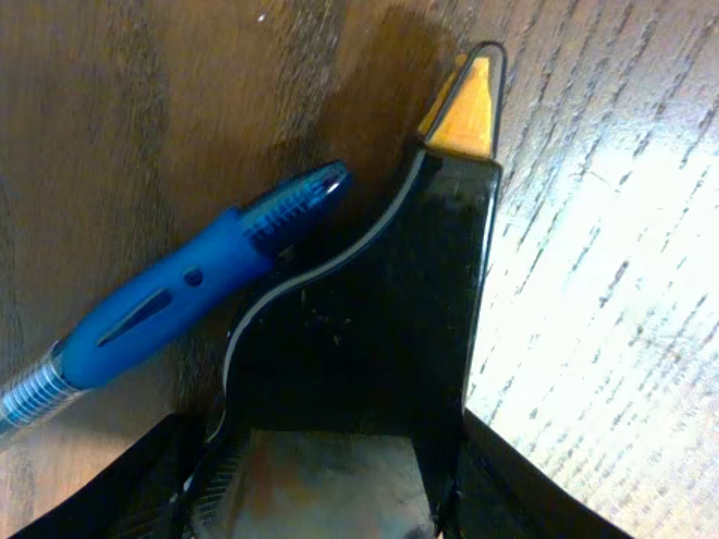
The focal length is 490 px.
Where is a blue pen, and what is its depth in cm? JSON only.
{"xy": [153, 307], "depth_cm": 7.7}
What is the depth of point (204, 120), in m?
0.07
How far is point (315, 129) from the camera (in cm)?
7.4
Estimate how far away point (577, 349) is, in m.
0.09
